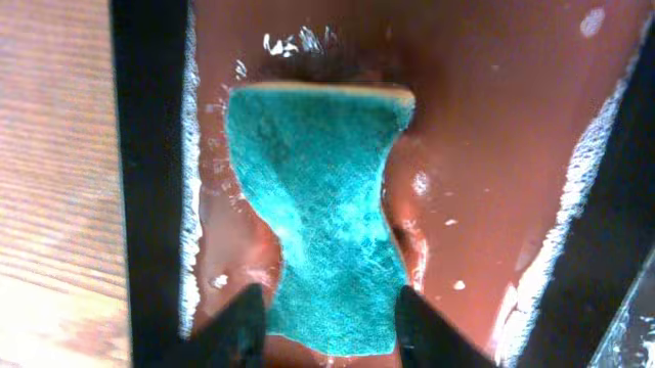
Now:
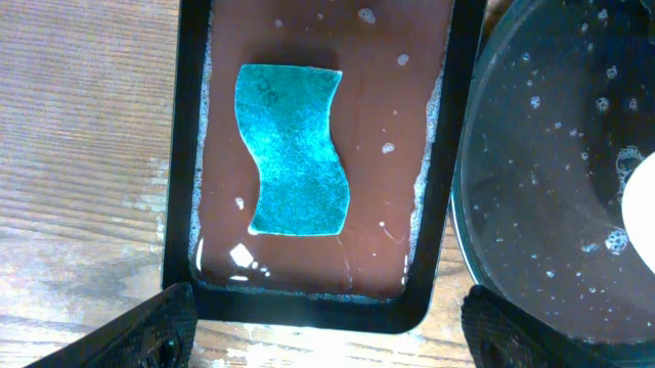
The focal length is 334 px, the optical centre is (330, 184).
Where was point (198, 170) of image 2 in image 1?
[185, 228]
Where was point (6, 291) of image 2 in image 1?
out of view
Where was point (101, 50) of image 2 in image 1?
[45, 44]
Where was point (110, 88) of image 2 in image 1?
[64, 102]
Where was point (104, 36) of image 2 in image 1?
[45, 20]
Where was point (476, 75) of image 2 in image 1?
out of view
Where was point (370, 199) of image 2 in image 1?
[448, 291]
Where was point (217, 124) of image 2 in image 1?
[212, 164]
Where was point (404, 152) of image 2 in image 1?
[518, 226]
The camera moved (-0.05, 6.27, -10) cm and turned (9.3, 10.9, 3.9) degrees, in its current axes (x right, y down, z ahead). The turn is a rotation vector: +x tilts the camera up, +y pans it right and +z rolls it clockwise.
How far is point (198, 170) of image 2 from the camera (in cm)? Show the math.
Match in image 1: (185, 228)
Lens distortion: small
With the camera's turn undone = (185, 228) rotated by (-9.3, -10.9, -3.9) degrees = (99, 307)
Shift in y = 307 - 170 = 137 px
Pixels from centre = 307 - 184 = 123 px
Depth = (focal length * move down - pixels from centre * move ahead) / shift = (334 * 6.27 - 123 * (-10)) / 137 = (2094.18 - (-1230)) / 137 = 3324.18 / 137 = 24.3 cm
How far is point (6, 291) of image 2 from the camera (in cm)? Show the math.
Match in image 1: out of view, so can't triangulate
Depth by eye ≈ 25.2 cm
